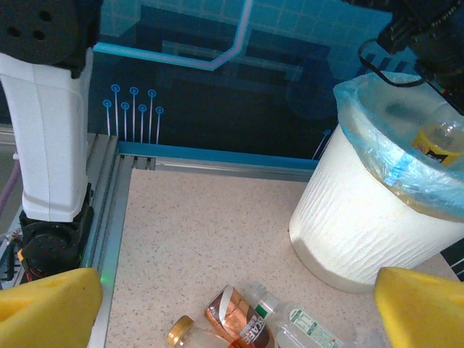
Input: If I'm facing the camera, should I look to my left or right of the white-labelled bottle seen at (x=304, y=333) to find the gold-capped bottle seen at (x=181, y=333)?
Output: Right.
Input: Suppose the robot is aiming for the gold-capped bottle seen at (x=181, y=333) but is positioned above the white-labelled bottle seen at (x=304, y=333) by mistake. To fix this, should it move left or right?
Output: Left.
